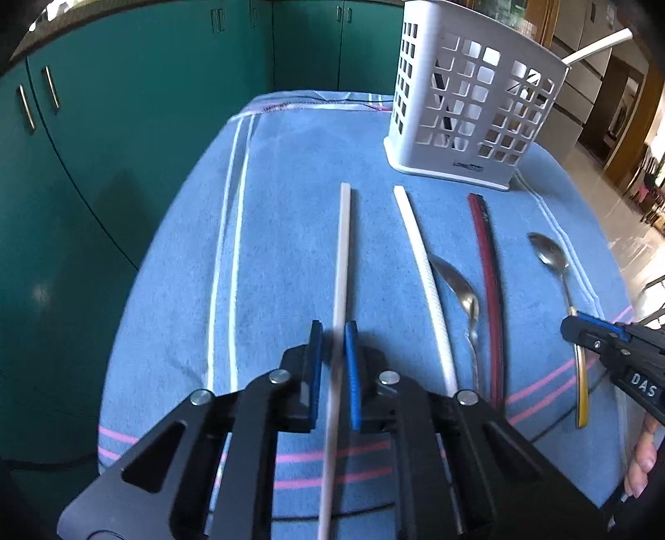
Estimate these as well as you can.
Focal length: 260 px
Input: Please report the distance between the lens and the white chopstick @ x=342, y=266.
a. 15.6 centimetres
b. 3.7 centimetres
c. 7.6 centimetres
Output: a.
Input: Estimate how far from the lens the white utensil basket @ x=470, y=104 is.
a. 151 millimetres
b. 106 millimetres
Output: a.
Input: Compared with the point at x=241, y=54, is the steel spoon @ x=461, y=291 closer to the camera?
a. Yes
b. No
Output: a.
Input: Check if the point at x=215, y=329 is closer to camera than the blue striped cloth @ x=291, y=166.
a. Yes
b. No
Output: a.
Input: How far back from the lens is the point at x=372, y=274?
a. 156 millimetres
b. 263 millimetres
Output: a.
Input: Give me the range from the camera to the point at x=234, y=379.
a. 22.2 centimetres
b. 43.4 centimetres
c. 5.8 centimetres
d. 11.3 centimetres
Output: d.
